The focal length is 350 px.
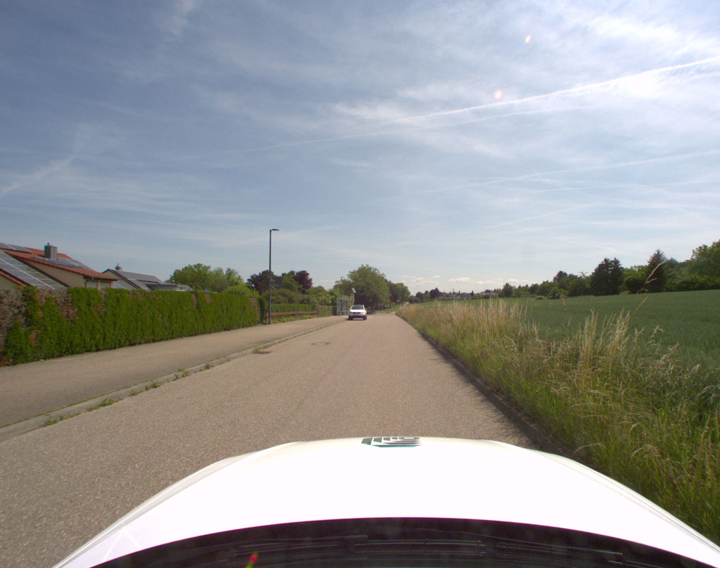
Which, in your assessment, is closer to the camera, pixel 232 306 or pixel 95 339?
pixel 95 339

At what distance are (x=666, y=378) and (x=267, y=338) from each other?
14091 millimetres

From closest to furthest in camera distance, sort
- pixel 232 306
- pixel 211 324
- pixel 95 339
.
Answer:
pixel 95 339, pixel 211 324, pixel 232 306

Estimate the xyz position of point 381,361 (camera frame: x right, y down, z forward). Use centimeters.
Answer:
(59, 206, 939)

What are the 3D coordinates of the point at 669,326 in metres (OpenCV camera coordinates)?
(6.24, 0.85, 6.66)

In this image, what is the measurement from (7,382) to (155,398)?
291 cm

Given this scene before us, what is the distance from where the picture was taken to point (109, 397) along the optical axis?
5.85m

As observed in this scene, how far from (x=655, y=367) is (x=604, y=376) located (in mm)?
651

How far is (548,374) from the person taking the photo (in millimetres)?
3961

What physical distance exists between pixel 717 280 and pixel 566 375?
9557cm

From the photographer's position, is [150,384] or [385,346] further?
[385,346]

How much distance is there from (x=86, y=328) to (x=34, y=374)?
279cm

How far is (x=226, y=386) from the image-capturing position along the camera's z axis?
268 inches

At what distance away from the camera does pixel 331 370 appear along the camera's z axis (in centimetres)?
820

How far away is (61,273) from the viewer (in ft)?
89.9

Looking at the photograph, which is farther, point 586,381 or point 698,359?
point 698,359

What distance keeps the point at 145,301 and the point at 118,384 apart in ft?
21.1

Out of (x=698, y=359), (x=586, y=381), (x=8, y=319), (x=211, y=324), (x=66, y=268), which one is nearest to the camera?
(x=586, y=381)

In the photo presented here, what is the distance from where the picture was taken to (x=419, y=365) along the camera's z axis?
8668 millimetres

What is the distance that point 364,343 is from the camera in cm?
1414

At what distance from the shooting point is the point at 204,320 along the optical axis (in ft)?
51.4

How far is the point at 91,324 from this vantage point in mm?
9996

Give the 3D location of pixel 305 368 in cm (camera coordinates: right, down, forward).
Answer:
(-128, 202, 851)
